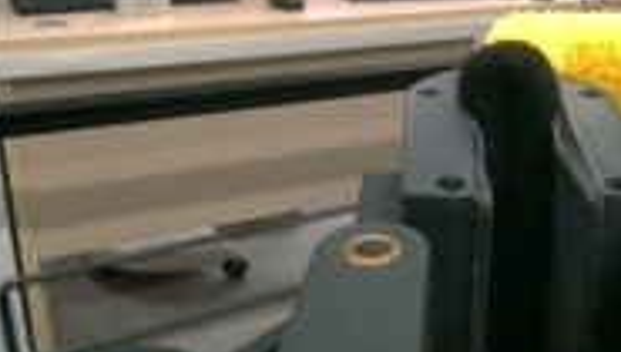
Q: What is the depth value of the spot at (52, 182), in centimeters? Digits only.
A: 140.8
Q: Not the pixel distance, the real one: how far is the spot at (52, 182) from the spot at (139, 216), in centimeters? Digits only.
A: 17.2
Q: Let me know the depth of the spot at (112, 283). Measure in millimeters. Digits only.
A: 1979
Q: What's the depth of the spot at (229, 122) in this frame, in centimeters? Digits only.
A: 148.3
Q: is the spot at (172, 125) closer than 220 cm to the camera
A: Yes
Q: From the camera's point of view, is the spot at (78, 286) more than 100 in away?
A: No
